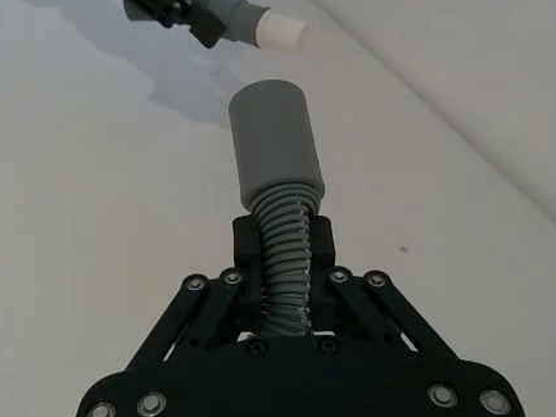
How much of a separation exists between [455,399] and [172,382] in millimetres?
61

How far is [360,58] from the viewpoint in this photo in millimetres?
643

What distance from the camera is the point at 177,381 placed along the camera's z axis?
0.370 ft

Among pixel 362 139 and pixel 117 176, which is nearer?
pixel 117 176

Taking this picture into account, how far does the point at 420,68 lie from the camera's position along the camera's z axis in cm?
64.7

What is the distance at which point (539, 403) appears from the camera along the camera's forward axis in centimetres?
32.7

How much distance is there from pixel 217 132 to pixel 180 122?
3.6cm

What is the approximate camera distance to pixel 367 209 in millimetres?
433

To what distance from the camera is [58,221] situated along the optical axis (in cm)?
34.3

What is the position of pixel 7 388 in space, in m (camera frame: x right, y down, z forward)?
(-0.135, 0.089, 0.252)

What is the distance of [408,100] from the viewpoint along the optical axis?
583 millimetres

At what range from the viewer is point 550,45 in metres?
0.48

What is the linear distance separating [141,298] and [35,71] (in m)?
0.29

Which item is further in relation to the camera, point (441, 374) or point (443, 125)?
point (443, 125)

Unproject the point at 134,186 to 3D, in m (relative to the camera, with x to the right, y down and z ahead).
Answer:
(-0.110, -0.017, 0.383)

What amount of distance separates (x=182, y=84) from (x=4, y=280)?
268mm

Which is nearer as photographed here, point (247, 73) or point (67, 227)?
point (67, 227)

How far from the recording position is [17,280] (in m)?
0.30

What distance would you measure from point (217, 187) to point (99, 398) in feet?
0.98

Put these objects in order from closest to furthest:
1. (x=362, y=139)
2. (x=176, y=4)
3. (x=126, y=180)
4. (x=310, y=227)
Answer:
1. (x=310, y=227)
2. (x=176, y=4)
3. (x=126, y=180)
4. (x=362, y=139)

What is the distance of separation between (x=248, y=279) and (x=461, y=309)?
26.2cm

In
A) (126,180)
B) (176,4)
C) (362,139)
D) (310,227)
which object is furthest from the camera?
(362,139)

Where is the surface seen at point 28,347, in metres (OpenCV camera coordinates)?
(-0.134, 0.074, 0.271)
